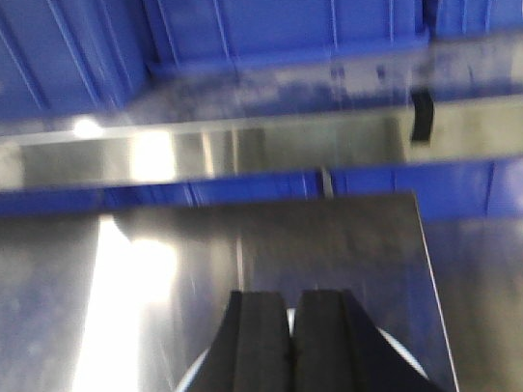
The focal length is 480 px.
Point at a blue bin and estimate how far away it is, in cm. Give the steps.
Position in the image: (213, 23)
Endpoints: (151, 25), (421, 6)
Apparent span = sqrt((421 - 151)**2 + (25 - 6)**2) = 271 px
Physical span ~ 31.6 cm
Distance from the camera = focal length * physical span / apparent span = 480 * 31.6 / 271 = 56.0 cm
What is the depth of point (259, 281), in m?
0.433
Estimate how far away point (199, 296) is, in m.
0.427
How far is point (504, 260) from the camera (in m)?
0.960
